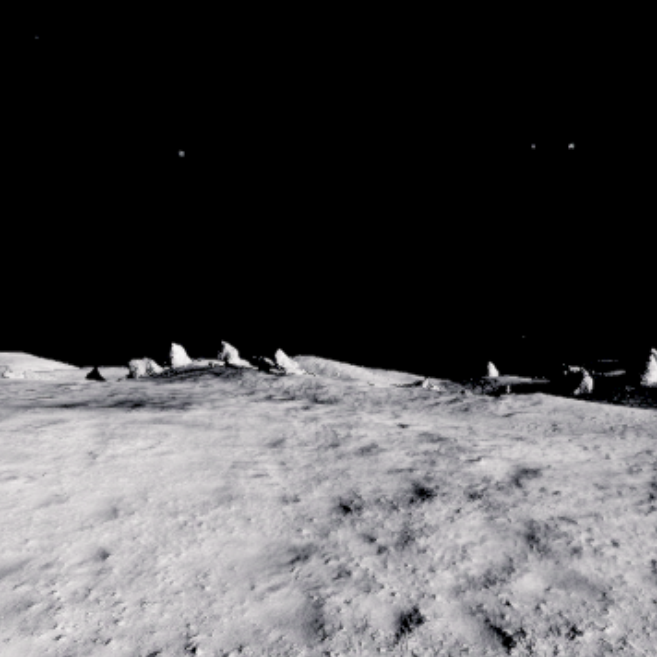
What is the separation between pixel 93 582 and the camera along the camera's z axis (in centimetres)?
701

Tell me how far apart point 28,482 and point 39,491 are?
462mm

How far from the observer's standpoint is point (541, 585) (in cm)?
830

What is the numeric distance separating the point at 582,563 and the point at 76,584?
24.0ft

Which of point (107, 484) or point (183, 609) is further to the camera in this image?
point (107, 484)

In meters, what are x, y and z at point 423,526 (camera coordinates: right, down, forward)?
(1.59, 3.47, 10.16)

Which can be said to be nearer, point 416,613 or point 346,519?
point 416,613

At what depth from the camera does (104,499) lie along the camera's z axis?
9.52 metres

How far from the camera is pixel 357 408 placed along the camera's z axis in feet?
96.7

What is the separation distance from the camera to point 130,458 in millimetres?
11751

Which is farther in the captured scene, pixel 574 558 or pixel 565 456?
pixel 565 456

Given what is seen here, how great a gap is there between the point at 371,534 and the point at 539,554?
102 inches

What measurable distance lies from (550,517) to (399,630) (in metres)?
5.54

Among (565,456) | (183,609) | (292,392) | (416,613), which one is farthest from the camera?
(292,392)

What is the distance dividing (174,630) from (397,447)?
10.9m

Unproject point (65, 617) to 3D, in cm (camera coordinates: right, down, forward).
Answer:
(-301, 332, 626)

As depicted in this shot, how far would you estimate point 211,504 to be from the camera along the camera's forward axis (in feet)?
32.5

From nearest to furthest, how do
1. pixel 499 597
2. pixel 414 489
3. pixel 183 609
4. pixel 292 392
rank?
pixel 183 609, pixel 499 597, pixel 414 489, pixel 292 392

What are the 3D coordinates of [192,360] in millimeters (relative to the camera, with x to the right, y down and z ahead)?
(-16872, 4338, 70838)

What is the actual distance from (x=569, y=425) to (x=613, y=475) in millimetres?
10855

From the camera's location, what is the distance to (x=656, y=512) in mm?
11986

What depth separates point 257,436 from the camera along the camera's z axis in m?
15.2

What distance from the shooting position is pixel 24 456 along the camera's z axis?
1073 cm
